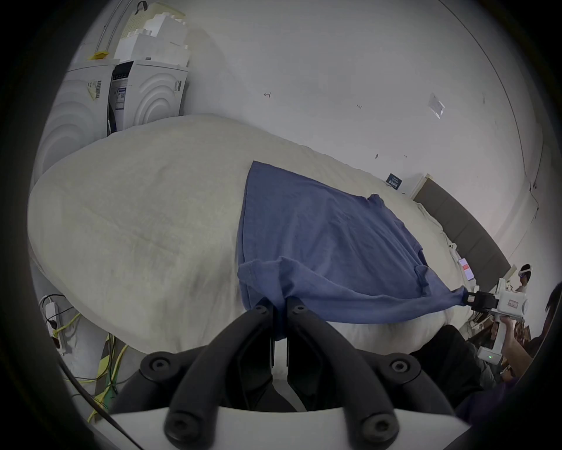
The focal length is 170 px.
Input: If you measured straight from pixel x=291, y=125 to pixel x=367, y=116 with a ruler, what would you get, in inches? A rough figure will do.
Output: 23 inches.
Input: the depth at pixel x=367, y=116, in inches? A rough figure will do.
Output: 38 inches.
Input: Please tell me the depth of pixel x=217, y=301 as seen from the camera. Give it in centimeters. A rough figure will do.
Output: 17 centimeters.
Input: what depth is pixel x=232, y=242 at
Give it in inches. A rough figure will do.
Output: 9 inches.
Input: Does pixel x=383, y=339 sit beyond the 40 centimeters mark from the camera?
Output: No.
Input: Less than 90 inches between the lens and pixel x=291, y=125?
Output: Yes.
